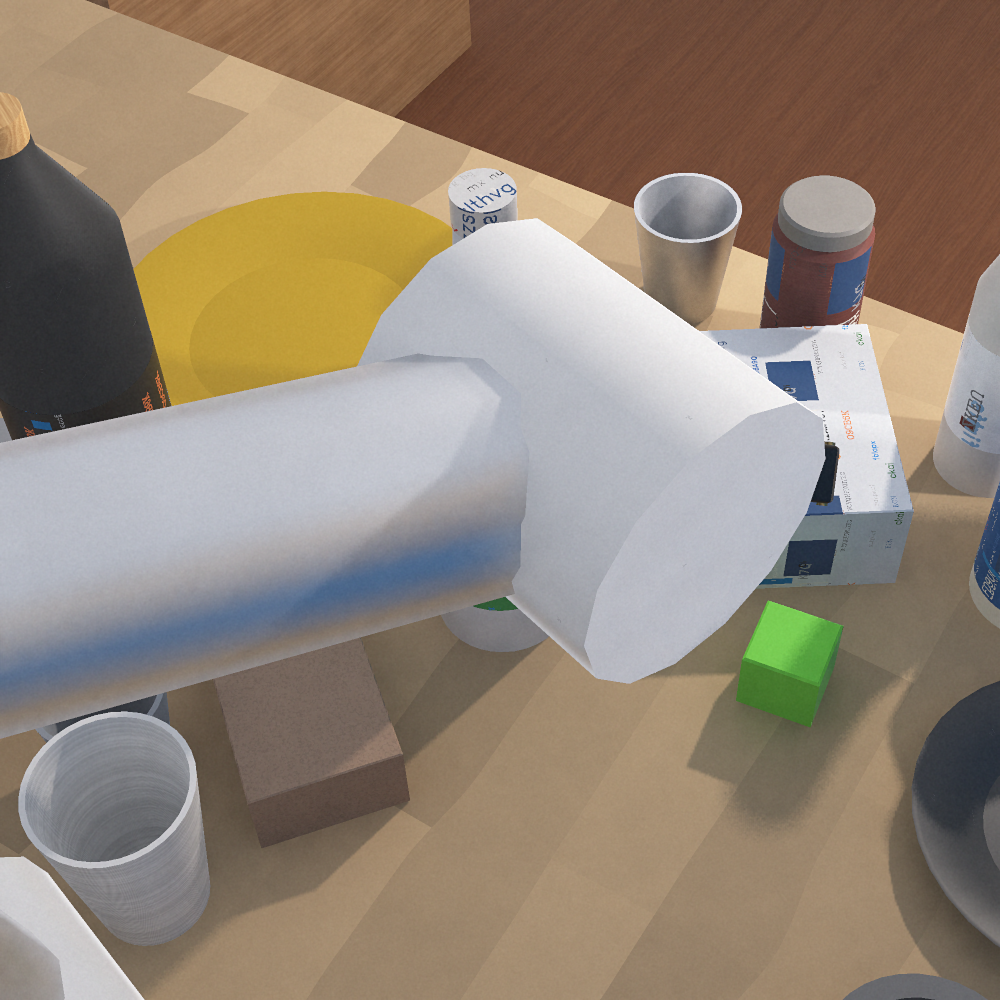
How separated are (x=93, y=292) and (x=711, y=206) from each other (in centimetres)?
44.4

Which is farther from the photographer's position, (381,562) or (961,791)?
(961,791)

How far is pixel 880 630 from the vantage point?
0.907 metres

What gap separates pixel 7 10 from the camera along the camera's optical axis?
1.336 meters

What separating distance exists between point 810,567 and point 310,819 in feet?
1.034

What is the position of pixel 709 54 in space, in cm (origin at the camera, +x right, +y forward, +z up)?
(37.1, 283.5, 79.0)

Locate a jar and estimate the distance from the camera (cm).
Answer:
(819, 254), 94.8 cm

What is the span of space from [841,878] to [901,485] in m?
0.220

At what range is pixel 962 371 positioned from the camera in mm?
917

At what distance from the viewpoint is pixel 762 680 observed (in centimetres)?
85.3

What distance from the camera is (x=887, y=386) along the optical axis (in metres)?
1.028

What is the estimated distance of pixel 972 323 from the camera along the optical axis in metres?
0.892

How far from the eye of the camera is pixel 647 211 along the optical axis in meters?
1.047

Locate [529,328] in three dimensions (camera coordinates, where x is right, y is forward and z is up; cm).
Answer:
(0.8, 41.0, 4.4)

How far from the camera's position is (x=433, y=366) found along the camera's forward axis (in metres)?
0.408

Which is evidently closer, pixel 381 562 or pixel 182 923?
pixel 381 562

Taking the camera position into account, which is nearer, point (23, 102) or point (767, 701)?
point (767, 701)

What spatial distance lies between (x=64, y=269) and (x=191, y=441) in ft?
1.374
